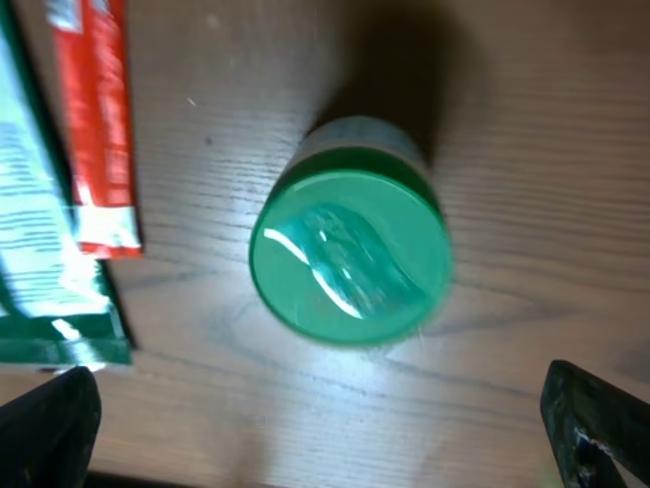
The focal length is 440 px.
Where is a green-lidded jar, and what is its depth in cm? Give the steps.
Pixel: (351, 248)
Edge pixels: (251, 270), (437, 204)
Apparent size = √((437 - 251)² + (270 - 204)²) = 197 px
Physical size ≈ 6.2 cm
Depth = focal length · physical size / apparent size = 440 · 6.2 / 197 = 13.8 cm
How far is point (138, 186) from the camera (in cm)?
23.3
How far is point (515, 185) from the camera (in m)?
0.205
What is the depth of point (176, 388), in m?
0.296
